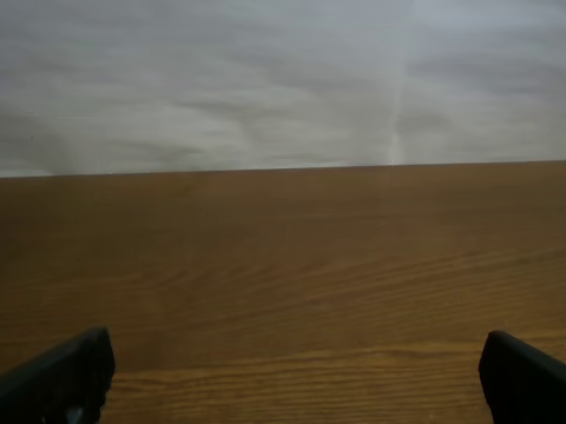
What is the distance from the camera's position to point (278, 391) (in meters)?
0.281

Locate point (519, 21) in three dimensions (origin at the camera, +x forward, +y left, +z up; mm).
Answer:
(573, -363, 292)

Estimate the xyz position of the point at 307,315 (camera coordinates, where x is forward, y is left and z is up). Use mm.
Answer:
(350, -22, -94)

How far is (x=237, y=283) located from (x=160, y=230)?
0.475 ft

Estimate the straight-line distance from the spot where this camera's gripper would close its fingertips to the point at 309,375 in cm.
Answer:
21.7

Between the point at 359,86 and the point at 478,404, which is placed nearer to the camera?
the point at 478,404

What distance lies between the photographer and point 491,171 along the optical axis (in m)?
0.652

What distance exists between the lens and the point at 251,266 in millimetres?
413

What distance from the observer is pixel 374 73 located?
59.0 centimetres

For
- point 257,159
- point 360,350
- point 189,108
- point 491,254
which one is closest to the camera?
point 360,350

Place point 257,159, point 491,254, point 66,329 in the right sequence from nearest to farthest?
1. point 66,329
2. point 491,254
3. point 257,159

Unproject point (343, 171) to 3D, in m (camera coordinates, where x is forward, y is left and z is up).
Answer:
(0.646, -0.103, 0.069)

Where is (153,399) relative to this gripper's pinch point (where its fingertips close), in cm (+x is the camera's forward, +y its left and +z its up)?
(17.9, 9.6, -10.0)

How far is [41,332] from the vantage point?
1.084 feet

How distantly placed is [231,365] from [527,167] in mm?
631

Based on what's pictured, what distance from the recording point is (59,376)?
3.18 inches

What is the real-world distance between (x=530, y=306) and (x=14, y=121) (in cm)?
70.2

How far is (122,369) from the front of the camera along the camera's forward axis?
11.75 inches

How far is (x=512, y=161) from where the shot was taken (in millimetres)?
694

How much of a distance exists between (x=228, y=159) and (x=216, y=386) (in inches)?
16.39

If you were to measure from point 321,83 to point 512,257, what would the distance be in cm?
36.1

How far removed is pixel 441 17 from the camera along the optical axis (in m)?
0.559

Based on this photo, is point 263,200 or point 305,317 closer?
point 305,317

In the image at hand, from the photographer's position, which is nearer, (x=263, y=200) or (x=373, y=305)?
(x=373, y=305)

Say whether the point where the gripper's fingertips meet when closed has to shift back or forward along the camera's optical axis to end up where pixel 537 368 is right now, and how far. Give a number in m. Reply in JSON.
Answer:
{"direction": "back", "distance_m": 0.024}

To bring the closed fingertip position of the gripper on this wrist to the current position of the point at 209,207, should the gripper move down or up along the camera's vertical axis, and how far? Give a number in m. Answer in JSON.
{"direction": "up", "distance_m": 0.042}

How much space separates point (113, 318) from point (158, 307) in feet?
0.128
